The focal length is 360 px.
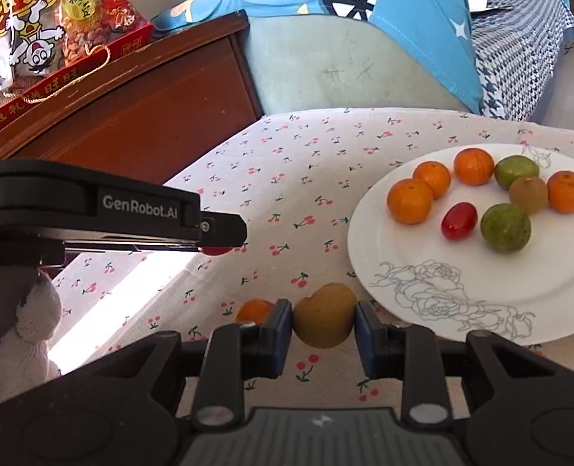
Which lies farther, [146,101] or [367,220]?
[146,101]

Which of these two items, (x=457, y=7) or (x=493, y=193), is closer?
(x=493, y=193)

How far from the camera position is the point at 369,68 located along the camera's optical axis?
0.392 m

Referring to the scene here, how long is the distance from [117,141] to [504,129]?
0.435 metres

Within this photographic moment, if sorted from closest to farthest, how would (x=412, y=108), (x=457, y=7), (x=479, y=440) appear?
(x=479, y=440)
(x=457, y=7)
(x=412, y=108)

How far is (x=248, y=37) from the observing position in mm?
483

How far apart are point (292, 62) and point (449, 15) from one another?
0.228m

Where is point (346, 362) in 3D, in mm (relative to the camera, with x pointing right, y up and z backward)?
(31, -70, -186)

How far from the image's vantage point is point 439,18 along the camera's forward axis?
0.990 feet

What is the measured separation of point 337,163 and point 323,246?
0.417 ft

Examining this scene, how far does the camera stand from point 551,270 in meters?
0.173

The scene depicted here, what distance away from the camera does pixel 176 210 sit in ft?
0.414

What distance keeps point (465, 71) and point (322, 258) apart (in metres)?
0.262

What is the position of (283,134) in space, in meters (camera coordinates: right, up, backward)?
(-0.006, 0.127, -0.461)

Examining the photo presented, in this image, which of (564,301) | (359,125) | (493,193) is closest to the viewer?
(564,301)

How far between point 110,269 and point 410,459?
344mm

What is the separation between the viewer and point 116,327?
265 millimetres

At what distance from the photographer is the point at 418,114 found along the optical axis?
1.260 ft

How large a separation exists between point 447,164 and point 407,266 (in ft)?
0.393

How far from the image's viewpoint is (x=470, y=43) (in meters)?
0.321

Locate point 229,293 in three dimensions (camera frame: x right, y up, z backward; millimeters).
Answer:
(-42, -44, -259)

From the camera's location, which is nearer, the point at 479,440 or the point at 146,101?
the point at 479,440

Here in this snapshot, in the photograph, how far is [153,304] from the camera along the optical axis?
27.4 centimetres
